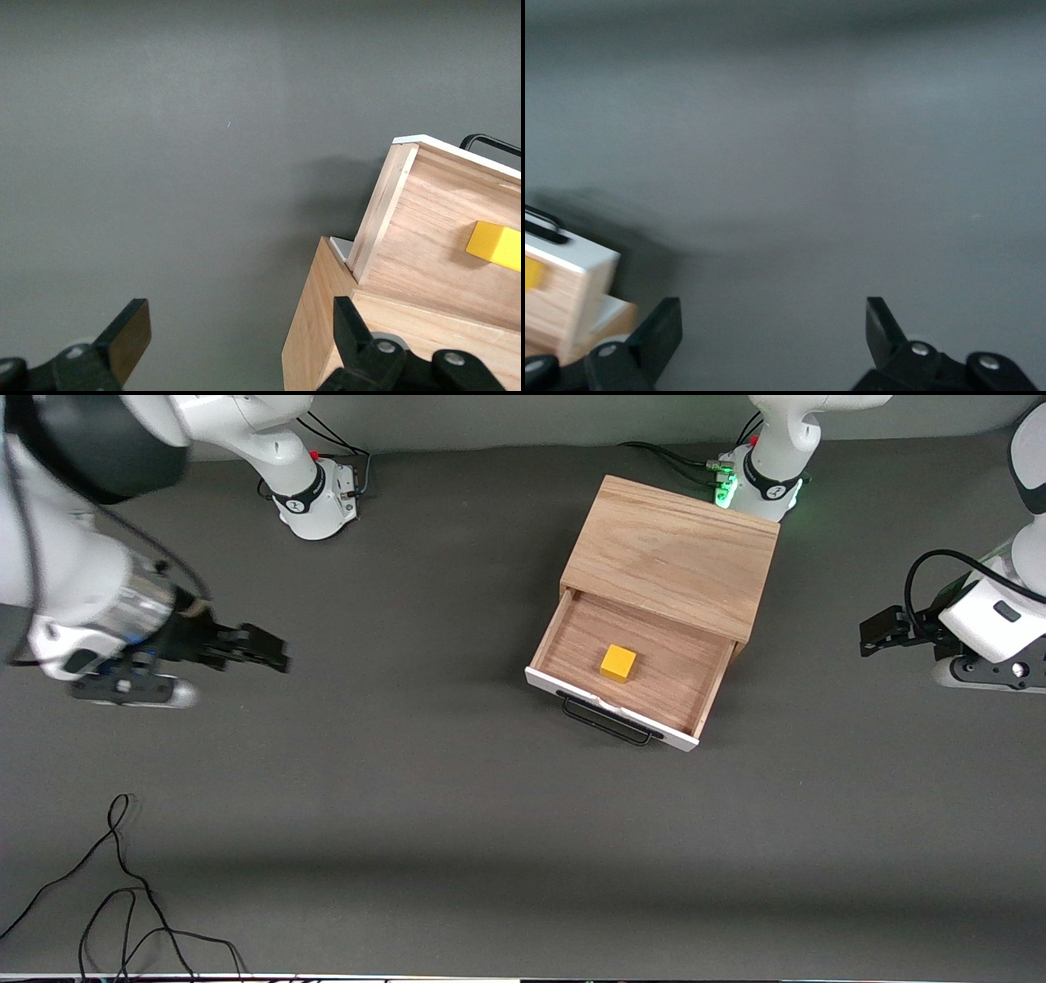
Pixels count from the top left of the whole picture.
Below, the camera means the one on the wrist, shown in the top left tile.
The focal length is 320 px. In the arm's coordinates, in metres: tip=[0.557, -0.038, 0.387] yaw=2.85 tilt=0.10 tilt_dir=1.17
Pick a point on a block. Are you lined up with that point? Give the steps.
Block: at (495, 244)
Where the gripper would land: (259, 192)
Offset right in the image ≈ 0.307 m
Offset up in the image ≈ -0.046 m
Image right, in the arm's axes = (cos(yaw), sin(yaw)) = (cos(2.85), sin(2.85)) = (-0.958, 0.287)
Image up, in the arm's axes = (-sin(yaw), cos(yaw)) = (-0.287, -0.958)
Move = offset right × image right + offset up × image up = 0.307 × (-0.958, 0.287) + (-0.046) × (-0.287, -0.958) = (-0.281, 0.132) m
Goal = tip + move = (0.557, -0.038) + (-0.281, 0.132) = (0.276, 0.094) m
Distance to move = √((-0.281)² + 0.132²) = 0.310 m
Lined up (within 0.02 m)? 0.310 ≥ 0.02, so no
